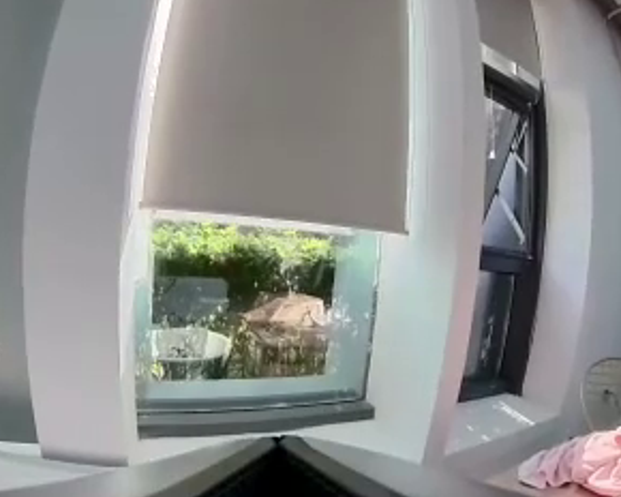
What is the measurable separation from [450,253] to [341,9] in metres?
0.827

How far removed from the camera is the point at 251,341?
104.8 cm

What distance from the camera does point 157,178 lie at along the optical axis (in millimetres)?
741

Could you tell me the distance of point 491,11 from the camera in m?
1.222

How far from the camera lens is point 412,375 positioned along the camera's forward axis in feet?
3.095

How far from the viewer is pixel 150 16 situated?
1.906 feet

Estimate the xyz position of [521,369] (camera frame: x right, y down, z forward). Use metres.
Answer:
(1.050, 0.572, 1.382)

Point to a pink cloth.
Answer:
(598,470)

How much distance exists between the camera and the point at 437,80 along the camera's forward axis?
3.045 ft

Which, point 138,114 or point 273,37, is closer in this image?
point 138,114

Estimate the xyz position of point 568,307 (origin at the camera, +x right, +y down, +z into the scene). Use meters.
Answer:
(1.153, 0.237, 1.225)

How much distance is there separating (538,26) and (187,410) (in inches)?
94.65

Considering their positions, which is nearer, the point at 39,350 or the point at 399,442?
the point at 39,350

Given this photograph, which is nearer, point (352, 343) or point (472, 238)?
point (472, 238)

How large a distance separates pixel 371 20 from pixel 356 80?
25.1 centimetres

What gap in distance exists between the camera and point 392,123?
0.994 meters

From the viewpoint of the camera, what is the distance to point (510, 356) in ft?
4.742

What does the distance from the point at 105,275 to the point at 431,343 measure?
2.801 feet
